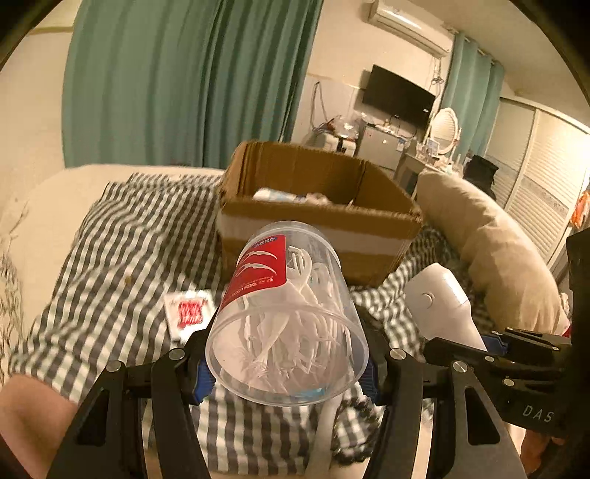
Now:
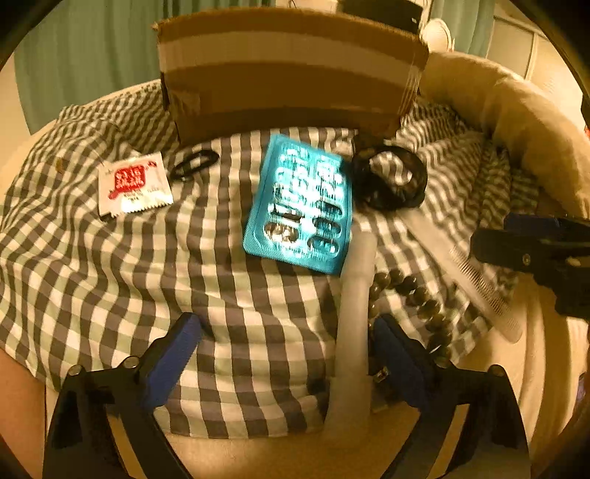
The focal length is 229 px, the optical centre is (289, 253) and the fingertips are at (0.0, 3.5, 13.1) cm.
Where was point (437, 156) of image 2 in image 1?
[404, 308]
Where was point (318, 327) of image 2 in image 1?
[307, 426]
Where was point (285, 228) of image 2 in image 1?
[293, 371]
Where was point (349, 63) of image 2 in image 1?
[358, 247]
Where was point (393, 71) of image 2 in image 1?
[390, 247]
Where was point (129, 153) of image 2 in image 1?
[187, 286]
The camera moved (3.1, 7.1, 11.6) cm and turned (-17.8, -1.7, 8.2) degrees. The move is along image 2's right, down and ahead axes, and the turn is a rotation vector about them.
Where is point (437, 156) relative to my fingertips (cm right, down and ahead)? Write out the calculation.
Same point in image 1: (404, 308)
Lens distortion: too large to triangulate
Depth ≈ 22.7 cm
Right of the camera ≈ 18.9 cm
Down from the camera ≈ -12.3 cm
From the fingertips = (right, down, depth) − fingertips = (18.9, -12.3, 22.7) − (0.0, 3.5, 13.1) = (18.9, -15.8, 9.6) cm
Would the fingertips close on that exact spot? no
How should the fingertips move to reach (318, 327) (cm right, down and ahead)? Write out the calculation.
Same point in image 1: (307, 426)
Lens distortion: too large to triangulate
Depth ≈ 12.6 cm
Right of the camera ≈ 1.7 cm
Down from the camera ≈ 4.3 cm
From the fingertips = (right, down, depth) − fingertips = (1.7, 4.3, 12.6) − (0.0, 3.5, 13.1) = (1.7, 0.8, -0.5) cm
Would the fingertips close on that exact spot? yes
